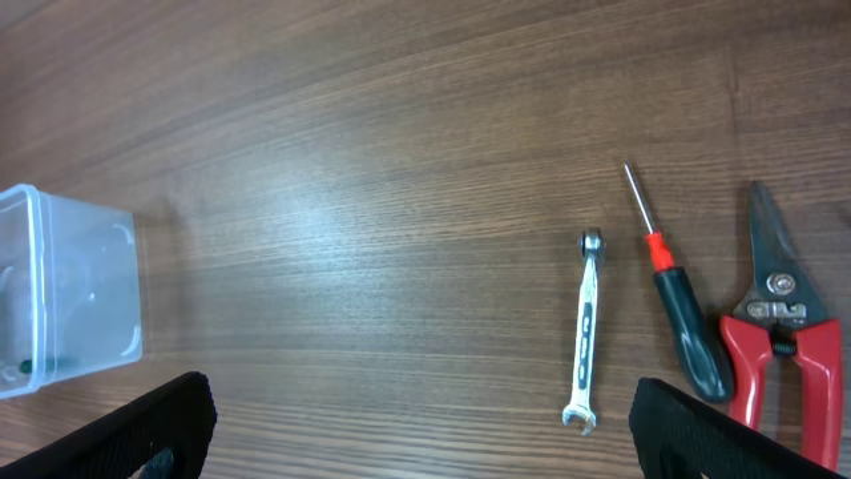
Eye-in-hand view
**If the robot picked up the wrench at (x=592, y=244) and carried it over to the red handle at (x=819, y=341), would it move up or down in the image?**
down

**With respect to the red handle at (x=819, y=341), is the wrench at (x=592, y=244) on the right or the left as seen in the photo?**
left

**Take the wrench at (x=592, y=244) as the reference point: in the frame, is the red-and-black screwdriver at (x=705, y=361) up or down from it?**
down

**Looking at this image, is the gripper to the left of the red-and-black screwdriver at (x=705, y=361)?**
yes

